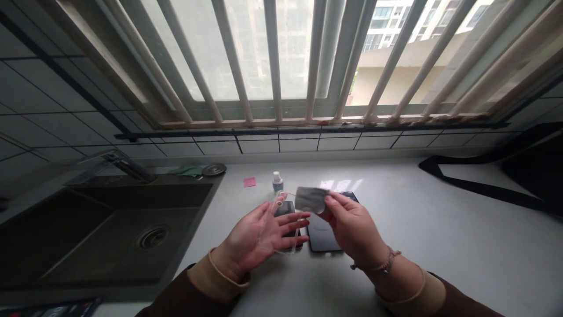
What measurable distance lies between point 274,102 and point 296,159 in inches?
11.44

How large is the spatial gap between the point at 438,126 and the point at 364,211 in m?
0.54

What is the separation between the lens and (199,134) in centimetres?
48.4

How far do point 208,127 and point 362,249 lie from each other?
1.831ft

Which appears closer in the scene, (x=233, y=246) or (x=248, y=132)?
(x=233, y=246)

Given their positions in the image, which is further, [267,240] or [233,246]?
[267,240]

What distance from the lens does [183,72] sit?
4428mm

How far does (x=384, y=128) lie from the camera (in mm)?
498

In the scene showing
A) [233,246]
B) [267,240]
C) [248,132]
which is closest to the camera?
[233,246]

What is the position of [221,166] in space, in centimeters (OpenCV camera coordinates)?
(-25.3, 3.8, 55.4)

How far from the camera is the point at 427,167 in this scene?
1.727ft

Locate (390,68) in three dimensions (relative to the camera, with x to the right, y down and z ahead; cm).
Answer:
(27.3, -31.5, 36.8)

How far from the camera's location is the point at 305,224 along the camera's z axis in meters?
0.29

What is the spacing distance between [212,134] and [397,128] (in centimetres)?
65.0

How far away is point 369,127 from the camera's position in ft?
1.61

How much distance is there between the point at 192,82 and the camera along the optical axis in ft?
18.08

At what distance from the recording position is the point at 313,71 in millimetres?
368

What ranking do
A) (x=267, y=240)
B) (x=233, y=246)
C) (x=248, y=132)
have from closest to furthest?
(x=233, y=246) → (x=267, y=240) → (x=248, y=132)

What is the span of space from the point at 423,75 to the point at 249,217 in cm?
63.5

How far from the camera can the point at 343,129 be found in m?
0.49

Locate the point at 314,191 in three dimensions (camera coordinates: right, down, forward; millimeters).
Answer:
(59, 87, 287)

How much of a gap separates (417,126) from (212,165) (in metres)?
0.77
